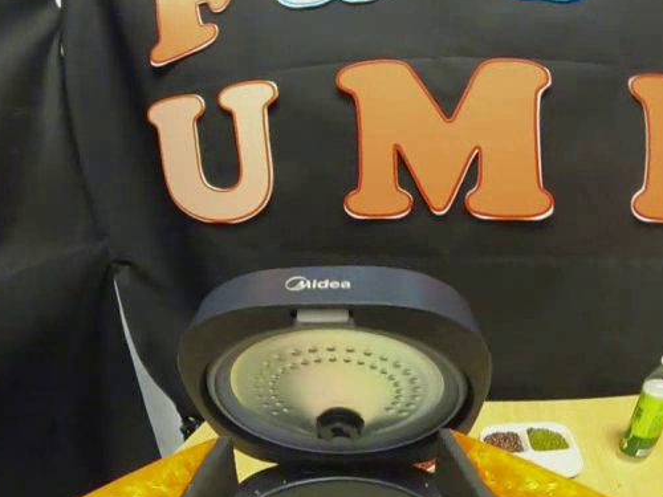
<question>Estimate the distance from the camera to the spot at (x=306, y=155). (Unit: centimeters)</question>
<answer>77.1 cm</answer>
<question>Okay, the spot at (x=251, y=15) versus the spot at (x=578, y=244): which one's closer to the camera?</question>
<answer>The spot at (x=578, y=244)</answer>
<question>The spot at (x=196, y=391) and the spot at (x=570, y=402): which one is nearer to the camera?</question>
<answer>The spot at (x=196, y=391)</answer>
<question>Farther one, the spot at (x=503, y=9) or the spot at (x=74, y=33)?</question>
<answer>The spot at (x=74, y=33)</answer>
